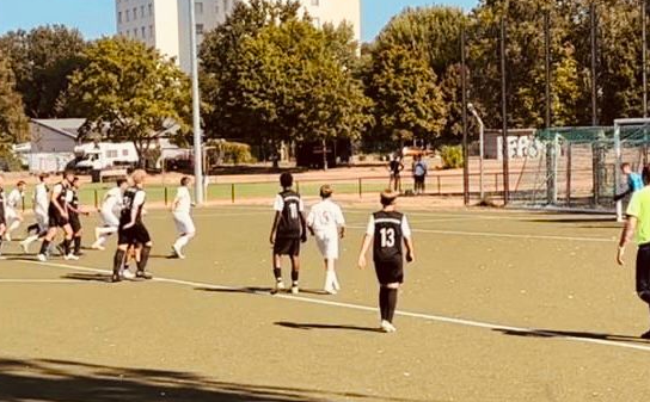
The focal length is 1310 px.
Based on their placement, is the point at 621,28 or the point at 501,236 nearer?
the point at 501,236

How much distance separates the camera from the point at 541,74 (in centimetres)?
6378

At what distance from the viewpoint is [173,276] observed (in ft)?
74.0

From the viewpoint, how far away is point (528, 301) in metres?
17.9

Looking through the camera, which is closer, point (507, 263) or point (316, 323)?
point (316, 323)

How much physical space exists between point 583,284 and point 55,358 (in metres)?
9.25

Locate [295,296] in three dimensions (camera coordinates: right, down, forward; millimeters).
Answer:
(-427, 1382, 18937)

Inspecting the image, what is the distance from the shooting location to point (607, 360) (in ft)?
42.3

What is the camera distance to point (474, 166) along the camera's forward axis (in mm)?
78594

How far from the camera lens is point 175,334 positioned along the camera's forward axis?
15.2m

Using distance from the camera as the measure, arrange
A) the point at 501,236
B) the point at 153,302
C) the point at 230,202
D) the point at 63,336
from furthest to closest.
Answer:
the point at 230,202 > the point at 501,236 > the point at 153,302 > the point at 63,336

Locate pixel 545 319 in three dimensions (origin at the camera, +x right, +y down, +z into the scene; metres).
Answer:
(2.65, 1.43, 16.09)

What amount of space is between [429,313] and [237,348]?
3.58 meters

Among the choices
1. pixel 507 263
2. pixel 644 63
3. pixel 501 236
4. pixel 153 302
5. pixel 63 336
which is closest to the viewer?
pixel 63 336

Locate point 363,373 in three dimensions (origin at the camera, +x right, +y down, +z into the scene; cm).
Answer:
(36, 163, 1241)

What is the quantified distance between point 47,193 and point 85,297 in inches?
325

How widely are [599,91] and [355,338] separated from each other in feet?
151

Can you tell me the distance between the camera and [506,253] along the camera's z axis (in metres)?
26.1

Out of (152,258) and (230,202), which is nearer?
(152,258)

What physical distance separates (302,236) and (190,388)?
7754mm

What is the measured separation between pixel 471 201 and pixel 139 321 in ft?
107

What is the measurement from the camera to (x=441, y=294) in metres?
19.0

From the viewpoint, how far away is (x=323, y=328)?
51.0 ft
